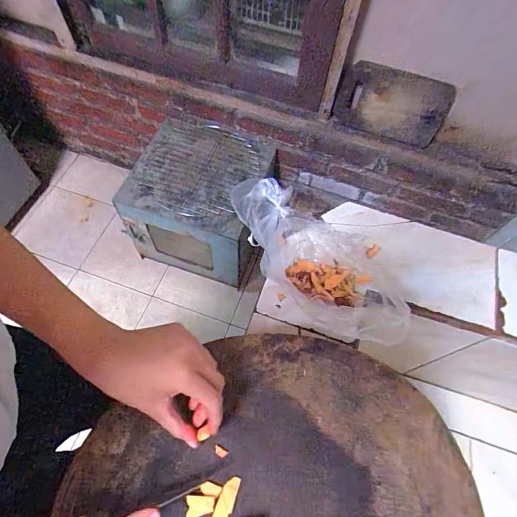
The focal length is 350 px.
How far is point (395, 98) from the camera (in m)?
0.99
